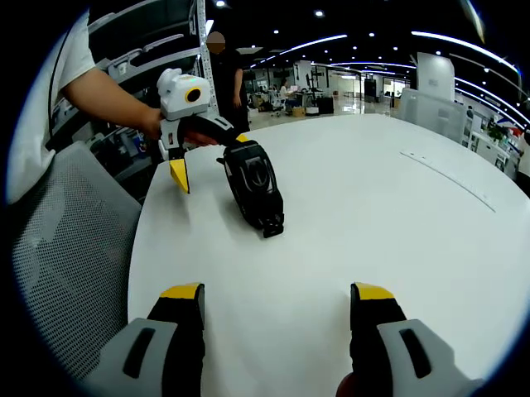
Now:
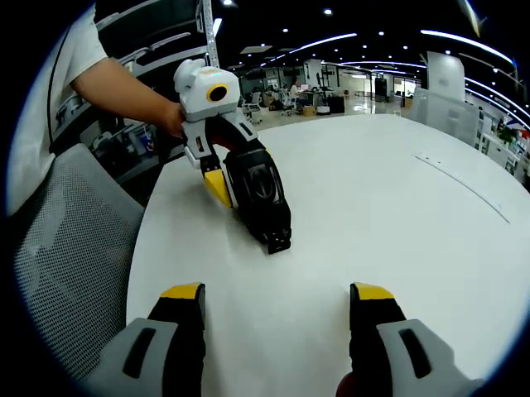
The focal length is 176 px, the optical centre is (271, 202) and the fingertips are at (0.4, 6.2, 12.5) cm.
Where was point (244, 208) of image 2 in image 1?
[242, 196]
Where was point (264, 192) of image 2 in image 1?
[260, 180]
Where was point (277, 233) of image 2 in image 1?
[270, 219]
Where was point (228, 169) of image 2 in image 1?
[227, 163]
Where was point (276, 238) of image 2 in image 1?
[270, 223]
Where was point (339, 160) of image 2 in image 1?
[328, 157]
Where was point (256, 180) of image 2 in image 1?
[252, 170]
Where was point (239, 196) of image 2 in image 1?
[238, 186]
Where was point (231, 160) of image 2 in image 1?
[229, 154]
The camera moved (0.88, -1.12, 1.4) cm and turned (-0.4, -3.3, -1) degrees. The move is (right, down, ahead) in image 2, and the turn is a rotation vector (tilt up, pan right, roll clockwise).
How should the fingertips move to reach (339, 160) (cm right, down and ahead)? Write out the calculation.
Same point in image 1: (328, 157)
Lens distortion: small
Without the rotation = (328, 157) rotated by (0.4, 3.3, 1) degrees = (340, 156)
Disparity in y = 156 − 160 = -4 px, too small to triangulate
Depth ≈ 31.1 cm
Right of the camera ≈ 12.8 cm
Down from the camera ≈ -8.0 cm
Offset = (right, down, depth) − fingertips = (12.8, -8.0, 31.1) − (0.4, 6.2, 12.5) = (12.4, -14.2, 18.6) cm
Between the fingers? no
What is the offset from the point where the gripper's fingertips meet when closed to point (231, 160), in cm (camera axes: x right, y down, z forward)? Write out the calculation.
Same point in image 1: (229, 154)
Lens distortion: small
Without the rotation = (229, 154) rotated by (0.4, 3.3, 1) degrees = (240, 153)
Disparity in x = 240 − 231 = 9 px, too small to triangulate
Depth ≈ 16.2 cm
Right of the camera ≈ -3.9 cm
Down from the camera ≈ -4.1 cm
Offset = (right, down, depth) − fingertips = (-3.9, -4.1, 16.2) − (0.4, 6.2, 12.5) = (-4.3, -10.3, 3.7) cm
Between the fingers? no
